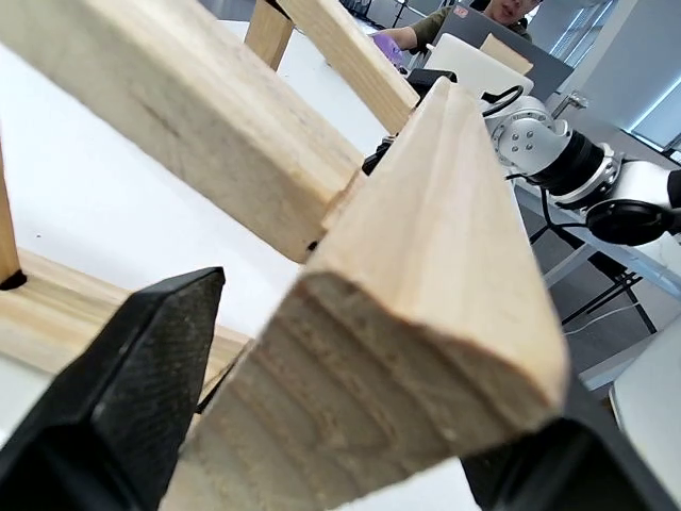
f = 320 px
how far is it the surface at [452, 199] to the surface at [587, 162]
A rough figure will do.
=> roughly 14 inches
quick q: the surface at [260, 494] under 4 inches from the cam? (Y/N)
=> Y
What is the depth value of the surface at [231, 421]? A rough figure will do.
=> roughly 3 inches
Depth estimate for the surface at [587, 162], please. A rough figure will do.
=> roughly 13 inches
